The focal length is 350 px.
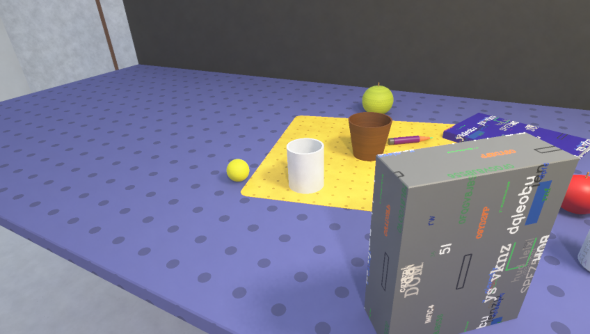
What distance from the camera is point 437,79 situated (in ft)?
3.50

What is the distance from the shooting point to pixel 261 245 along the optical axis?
51.3 centimetres

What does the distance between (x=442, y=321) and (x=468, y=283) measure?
52 millimetres

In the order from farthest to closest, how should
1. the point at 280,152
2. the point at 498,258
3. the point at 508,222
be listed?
the point at 280,152 > the point at 498,258 > the point at 508,222

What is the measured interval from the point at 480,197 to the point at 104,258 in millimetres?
486

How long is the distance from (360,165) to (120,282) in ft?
1.52

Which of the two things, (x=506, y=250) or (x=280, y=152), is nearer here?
(x=506, y=250)

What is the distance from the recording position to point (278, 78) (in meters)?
1.32

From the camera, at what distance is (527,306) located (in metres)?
0.40

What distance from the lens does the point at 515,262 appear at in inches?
13.40

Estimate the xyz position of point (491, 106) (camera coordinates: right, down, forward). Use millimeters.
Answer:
(540, -165, 968)

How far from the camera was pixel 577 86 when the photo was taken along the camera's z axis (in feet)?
3.00

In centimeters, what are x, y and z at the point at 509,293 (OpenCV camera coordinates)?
(22.1, 13.1, 36.3)

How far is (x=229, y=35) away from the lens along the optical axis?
1.35 m

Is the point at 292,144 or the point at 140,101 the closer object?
the point at 292,144

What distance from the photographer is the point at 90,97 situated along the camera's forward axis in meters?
1.21

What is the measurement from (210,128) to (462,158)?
72.2 cm
